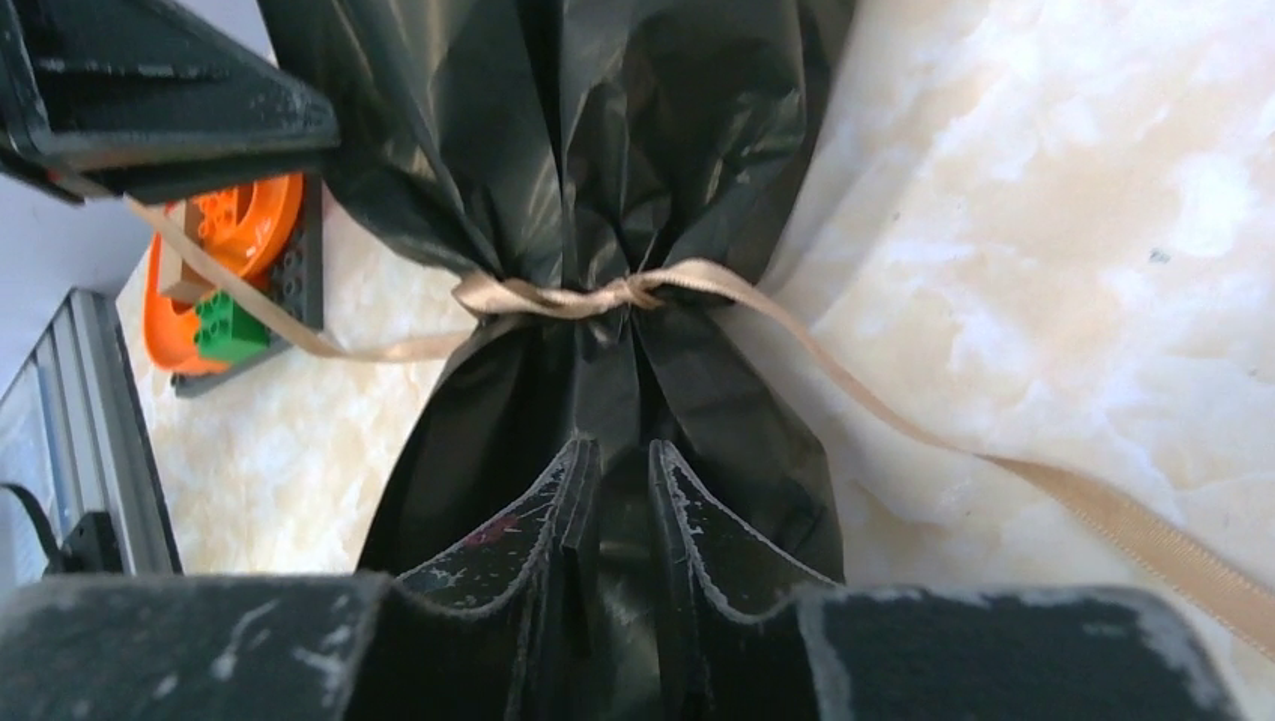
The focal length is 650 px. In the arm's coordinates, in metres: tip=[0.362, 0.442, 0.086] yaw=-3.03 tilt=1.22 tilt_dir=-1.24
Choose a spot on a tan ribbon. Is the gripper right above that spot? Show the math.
Tan ribbon: at (1170, 555)
Where the gripper would land: (652, 463)
Gap right in the picture ≈ 0.106 m
Gap up in the picture ≈ -0.022 m
Picture right, in the arm's axes = (cos(yaw), sin(yaw)) = (cos(-3.03), sin(-3.03)) = (-0.994, -0.111)
Picture up, in the arm's axes = (-sin(yaw), cos(yaw)) = (0.111, -0.994)
Move = gap right * picture right + gap up * picture up = 0.106 * (-0.994, -0.111) + (-0.022) * (0.111, -0.994) = (-0.108, 0.010) m
Goal = tip + move = (0.362, 0.442) + (-0.108, 0.010) = (0.254, 0.452) m
Distance to move = sqrt((-0.108)^2 + 0.010^2) = 0.108 m
Lined up (within 0.02 m)? 0.108 >= 0.02, so no
